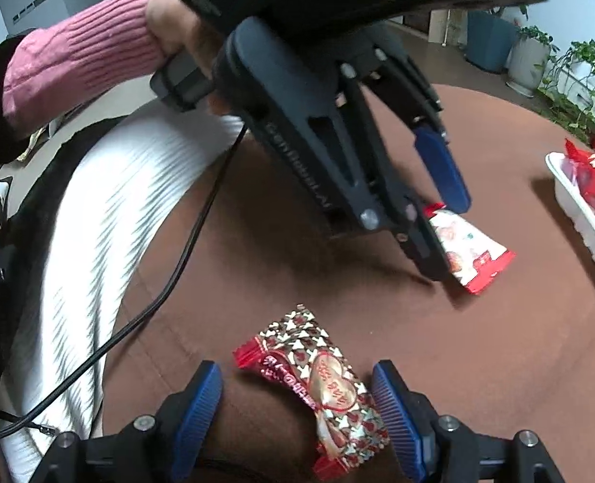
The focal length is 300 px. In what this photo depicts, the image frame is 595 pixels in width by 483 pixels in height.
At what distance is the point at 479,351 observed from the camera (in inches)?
4.71

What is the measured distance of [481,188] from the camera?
0.611ft

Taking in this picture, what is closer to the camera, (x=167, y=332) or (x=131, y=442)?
(x=131, y=442)

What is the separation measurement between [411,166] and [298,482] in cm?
21.5

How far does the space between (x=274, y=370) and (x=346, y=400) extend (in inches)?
1.29

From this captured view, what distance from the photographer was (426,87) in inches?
5.51

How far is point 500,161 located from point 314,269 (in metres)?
0.193

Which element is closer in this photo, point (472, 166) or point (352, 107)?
point (352, 107)

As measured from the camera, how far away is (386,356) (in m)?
0.128

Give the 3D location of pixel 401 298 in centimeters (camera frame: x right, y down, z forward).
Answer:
(5.5, 2.8, 14.5)

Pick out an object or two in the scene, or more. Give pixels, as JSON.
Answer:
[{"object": "pink ribbed sleeve", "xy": [79, 63]}]

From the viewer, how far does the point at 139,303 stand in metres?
0.168

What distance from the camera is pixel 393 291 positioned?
14.8 centimetres

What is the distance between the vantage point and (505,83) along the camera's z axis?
1.577 meters

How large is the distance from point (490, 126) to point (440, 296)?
221mm

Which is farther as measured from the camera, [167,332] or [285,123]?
[167,332]

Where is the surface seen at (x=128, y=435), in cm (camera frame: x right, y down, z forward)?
(-4.9, 5.3, 6.0)

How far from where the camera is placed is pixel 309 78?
0.286ft
